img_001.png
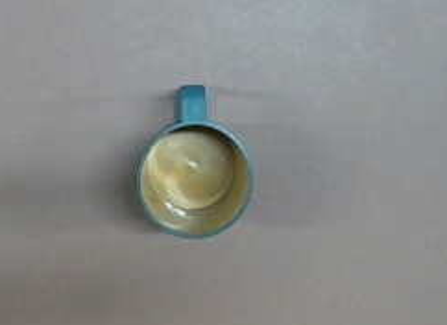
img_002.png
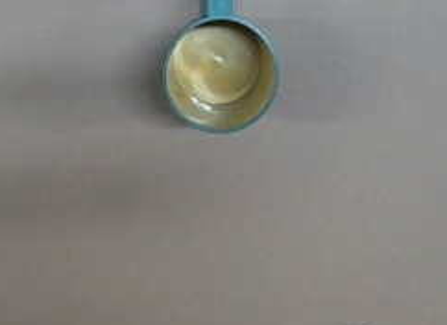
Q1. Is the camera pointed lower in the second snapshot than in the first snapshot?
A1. yes

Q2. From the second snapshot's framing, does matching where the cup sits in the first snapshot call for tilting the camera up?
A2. yes

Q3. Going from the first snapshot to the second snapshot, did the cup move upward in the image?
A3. yes

